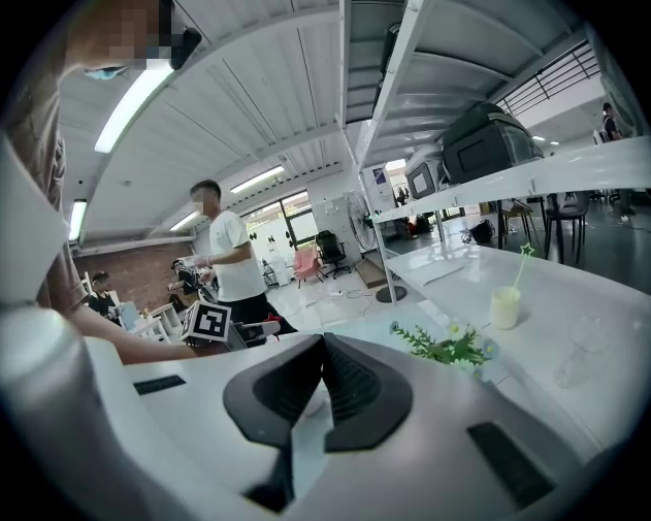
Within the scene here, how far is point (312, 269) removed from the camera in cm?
356.6

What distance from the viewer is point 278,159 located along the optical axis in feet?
9.582

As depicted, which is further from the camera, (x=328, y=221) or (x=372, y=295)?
(x=328, y=221)

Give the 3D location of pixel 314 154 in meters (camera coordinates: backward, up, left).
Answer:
(-3.179, 2.454, 0.264)

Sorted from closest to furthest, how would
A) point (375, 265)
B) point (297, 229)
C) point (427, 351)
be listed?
point (427, 351) → point (375, 265) → point (297, 229)

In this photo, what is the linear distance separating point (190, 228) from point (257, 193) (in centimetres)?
234.1

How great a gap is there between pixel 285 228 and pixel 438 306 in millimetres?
4266

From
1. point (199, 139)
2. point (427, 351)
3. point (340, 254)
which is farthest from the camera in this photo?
point (340, 254)

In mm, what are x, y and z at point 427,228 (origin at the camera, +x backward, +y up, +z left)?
(-4022, 929, -2979)

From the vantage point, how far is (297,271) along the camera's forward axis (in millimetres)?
3613

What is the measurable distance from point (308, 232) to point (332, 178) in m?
1.654

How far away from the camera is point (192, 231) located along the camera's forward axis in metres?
3.833

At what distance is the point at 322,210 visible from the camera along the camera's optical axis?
391.4 cm

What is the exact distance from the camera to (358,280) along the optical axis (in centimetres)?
297.5

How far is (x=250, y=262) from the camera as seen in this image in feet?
3.247

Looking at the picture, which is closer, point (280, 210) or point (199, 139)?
point (199, 139)

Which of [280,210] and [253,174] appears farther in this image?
[280,210]

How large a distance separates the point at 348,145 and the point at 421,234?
12.212 feet

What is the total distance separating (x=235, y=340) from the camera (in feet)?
0.764

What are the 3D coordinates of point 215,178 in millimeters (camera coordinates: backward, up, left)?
(-2491, 1605, 2182)

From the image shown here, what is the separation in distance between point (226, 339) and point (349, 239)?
12.722ft

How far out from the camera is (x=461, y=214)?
3932 millimetres

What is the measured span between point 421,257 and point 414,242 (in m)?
2.785
